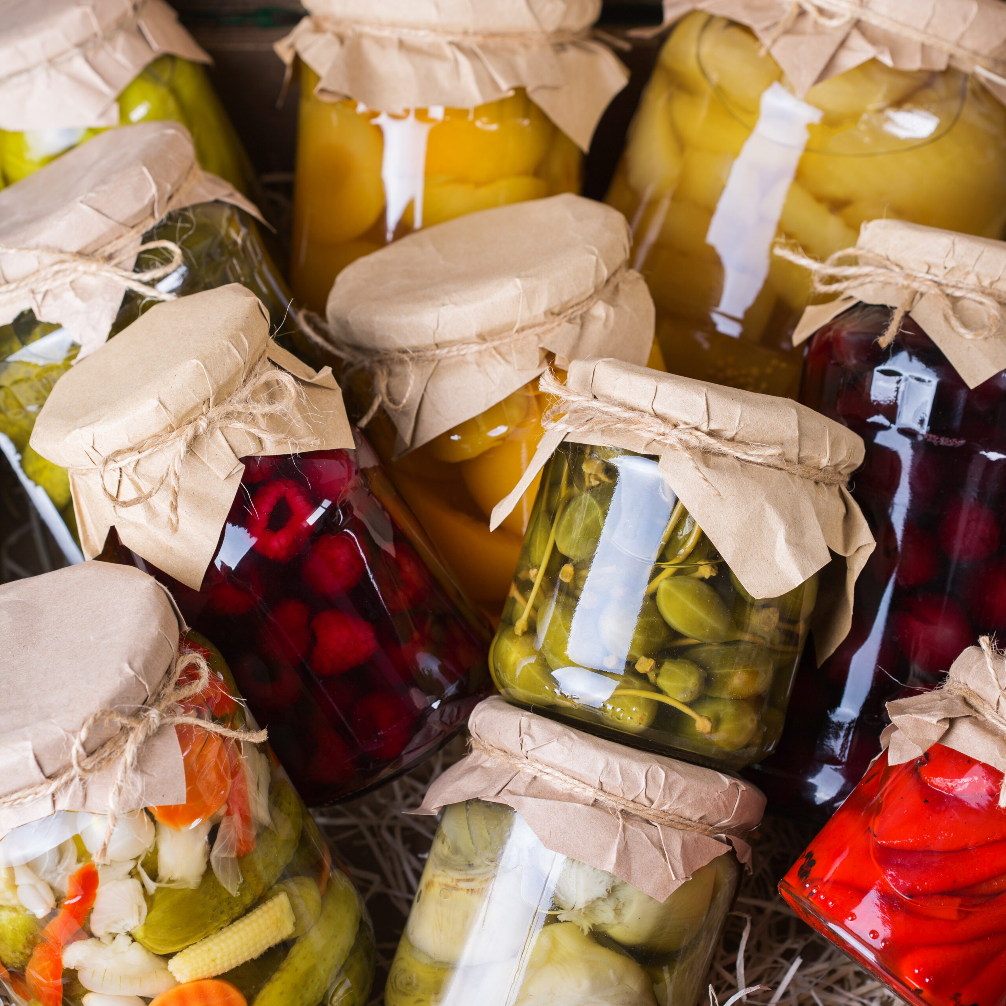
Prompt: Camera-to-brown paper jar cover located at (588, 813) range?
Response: The estimated depth of the brown paper jar cover located at (588, 813) from the camera is 31.3 centimetres.

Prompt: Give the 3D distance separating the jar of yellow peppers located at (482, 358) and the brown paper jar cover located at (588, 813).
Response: The estimated distance from the brown paper jar cover located at (588, 813) to the jar of yellow peppers located at (482, 358) is 11.9 centimetres.

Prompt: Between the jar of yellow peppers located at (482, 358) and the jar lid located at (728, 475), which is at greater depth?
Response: Of the jar of yellow peppers located at (482, 358) and the jar lid located at (728, 475), the one sitting further away is the jar of yellow peppers.

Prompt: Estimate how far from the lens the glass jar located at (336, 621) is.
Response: The glass jar located at (336, 621) lies at roughly 33.6 centimetres from the camera.

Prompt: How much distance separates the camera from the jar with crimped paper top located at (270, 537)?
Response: The jar with crimped paper top located at (270, 537) has a depth from the camera of 32.6 centimetres.

